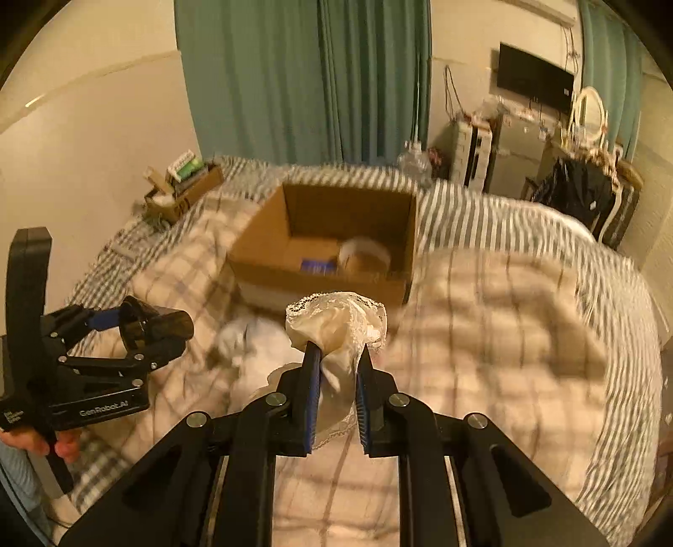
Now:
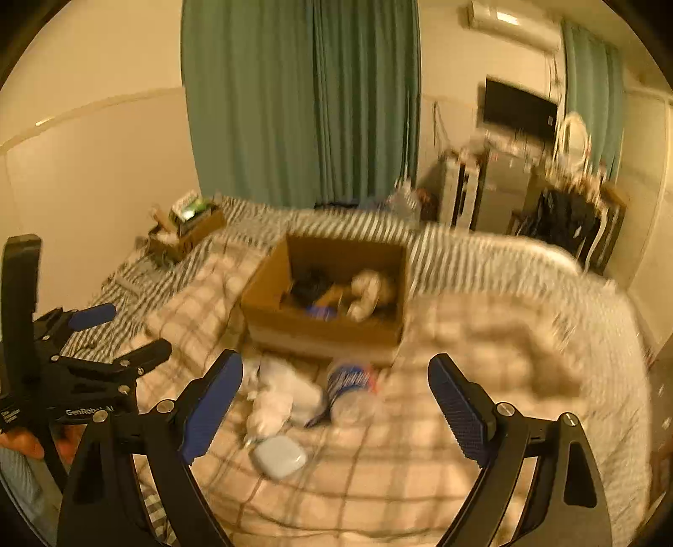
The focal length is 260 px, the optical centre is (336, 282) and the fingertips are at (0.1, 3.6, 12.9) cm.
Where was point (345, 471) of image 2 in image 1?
[337, 453]
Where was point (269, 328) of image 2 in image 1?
[260, 284]
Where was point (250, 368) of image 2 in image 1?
[237, 329]
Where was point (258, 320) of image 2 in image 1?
[247, 276]
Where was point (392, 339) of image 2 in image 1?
[398, 298]
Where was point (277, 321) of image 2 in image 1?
[269, 276]
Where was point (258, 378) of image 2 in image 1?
[245, 342]
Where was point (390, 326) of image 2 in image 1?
[395, 282]
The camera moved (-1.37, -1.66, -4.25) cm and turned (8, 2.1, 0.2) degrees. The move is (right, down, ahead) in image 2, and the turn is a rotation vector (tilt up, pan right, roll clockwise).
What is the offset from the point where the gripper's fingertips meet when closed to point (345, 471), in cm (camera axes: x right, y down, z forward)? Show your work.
In image 1: (337, 453)
Lens distortion: too large to triangulate
Depth ≈ 20.7 cm
Right of the camera ≈ 1.0 cm
Down from the camera ≈ 18.7 cm
From the fingertips = (right, down, depth) - fingertips = (1.0, 18.7, 20.7) - (0.1, 3.6, 12.9) = (0.9, 15.1, 7.8) cm
If I closed now, would that point be between the fingertips? no
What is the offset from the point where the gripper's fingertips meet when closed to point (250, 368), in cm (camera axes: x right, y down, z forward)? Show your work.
In image 1: (237, 329)
Lens distortion: small
Corrected for the turn = (237, 329) rotated by (-8, -2.1, -0.2) degrees = (222, 369)
Disparity in x = 222 - 250 = -28 px
Pixels from centre = 222 - 336 = -114 px
Depth = (focal length · move right - pixels from centre · move ahead) / disparity = (260 · (-1.37) - (-114) · (-4.25)) / (-28) = (-356.2 - 484.5) / (-28) = -840.7 / (-28) = 30.0 cm
Right of the camera ≈ -10.7 cm
Down from the camera ≈ 10.8 cm
From the fingertips = (right, down, depth) - fingertips = (-10.7, 10.8, 30.0) - (0.1, 3.6, 12.9) = (-10.8, 7.2, 17.1) cm
If I closed now, would that point be between the fingertips? no
